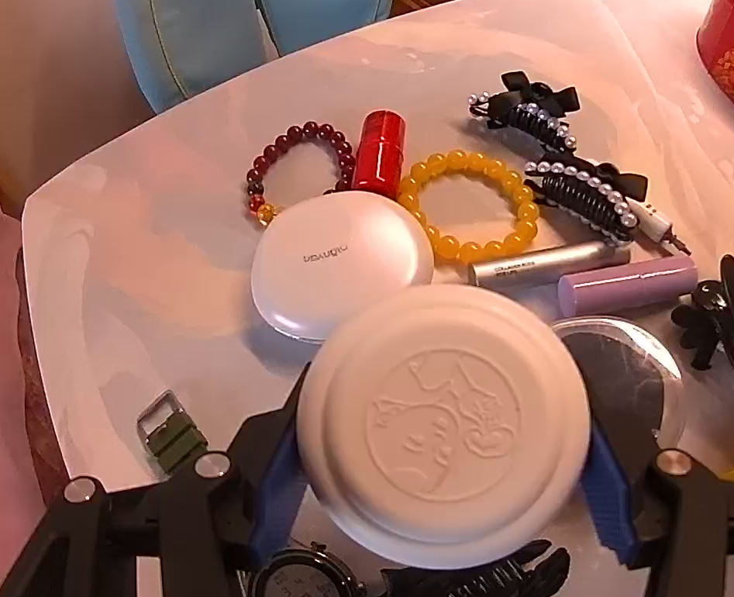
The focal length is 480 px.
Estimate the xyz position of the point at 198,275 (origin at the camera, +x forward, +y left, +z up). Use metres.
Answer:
(0.240, 0.089, 0.011)

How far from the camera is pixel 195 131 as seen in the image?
29.0 centimetres

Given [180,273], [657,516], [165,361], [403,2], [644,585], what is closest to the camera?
[657,516]

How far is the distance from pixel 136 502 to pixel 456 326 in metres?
0.074

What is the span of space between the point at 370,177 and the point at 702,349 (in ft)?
0.619

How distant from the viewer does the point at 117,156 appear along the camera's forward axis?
287mm

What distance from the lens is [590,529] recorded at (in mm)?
168

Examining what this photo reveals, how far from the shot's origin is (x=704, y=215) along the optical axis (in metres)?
0.234

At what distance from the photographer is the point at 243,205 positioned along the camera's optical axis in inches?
10.16

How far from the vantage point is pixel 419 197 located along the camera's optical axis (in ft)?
0.828

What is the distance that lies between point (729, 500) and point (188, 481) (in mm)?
97

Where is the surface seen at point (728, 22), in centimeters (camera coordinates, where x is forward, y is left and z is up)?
(25.3, -28.6, 22.2)

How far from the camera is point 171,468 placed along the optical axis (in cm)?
19.0

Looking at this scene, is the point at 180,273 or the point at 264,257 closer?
the point at 264,257

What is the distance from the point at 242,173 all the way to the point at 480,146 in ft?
0.466

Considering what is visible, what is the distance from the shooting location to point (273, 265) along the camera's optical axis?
0.210 metres

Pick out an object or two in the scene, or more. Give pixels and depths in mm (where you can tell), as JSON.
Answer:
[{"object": "yellow bead bracelet", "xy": [470, 208]}, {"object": "dark red bead bracelet", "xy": [295, 157]}, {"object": "round white jar", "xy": [442, 421], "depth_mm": 89}, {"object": "white compact case", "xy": [342, 266], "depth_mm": 206}]

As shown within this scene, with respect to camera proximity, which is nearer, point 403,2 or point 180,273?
point 180,273
